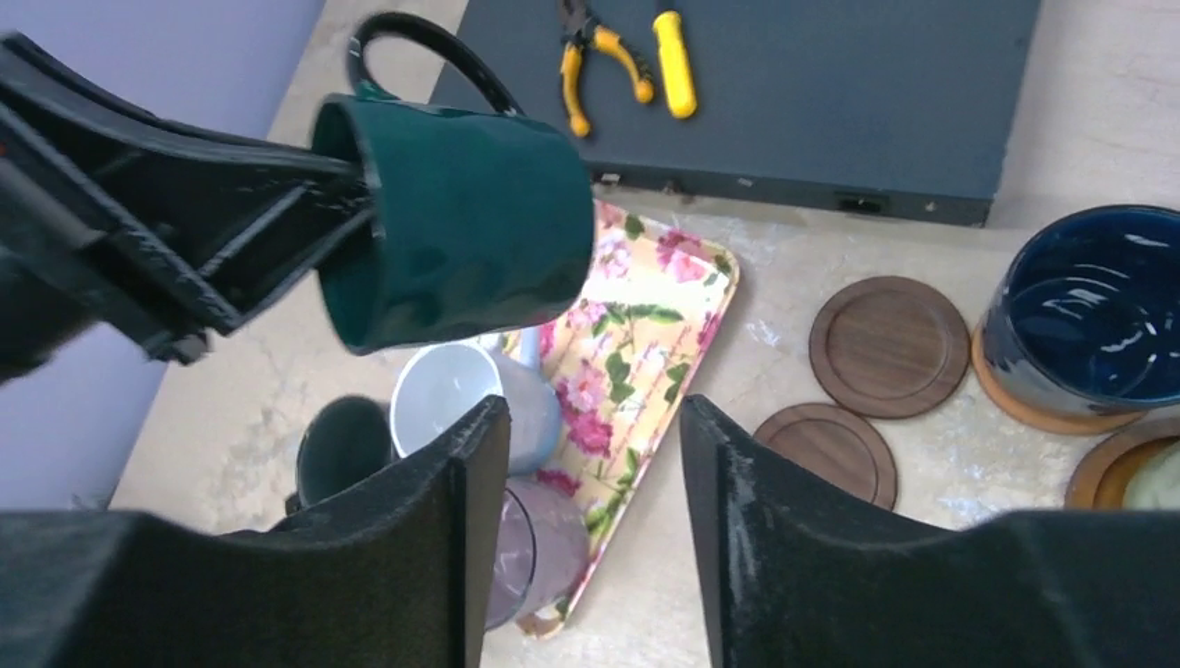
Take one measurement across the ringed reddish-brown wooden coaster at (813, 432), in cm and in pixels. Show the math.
True size ≈ 7.7 cm
Opposite edges: (778, 412), (896, 479)
Size in the image = sqrt((896 - 778)^2 + (479 - 412)^2) = 136 px
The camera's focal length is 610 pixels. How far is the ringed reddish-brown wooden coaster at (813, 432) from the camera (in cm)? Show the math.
Distance from the camera = focal length * true size / size in the image = 610 * 7.7 / 136 = 34.5 cm
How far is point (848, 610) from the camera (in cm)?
5.3
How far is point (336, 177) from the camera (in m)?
0.226
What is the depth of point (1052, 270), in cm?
30.5
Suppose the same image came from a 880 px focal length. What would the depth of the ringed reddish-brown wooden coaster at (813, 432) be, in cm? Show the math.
Distance from the camera = focal length * true size / size in the image = 880 * 7.7 / 136 = 49.8 cm
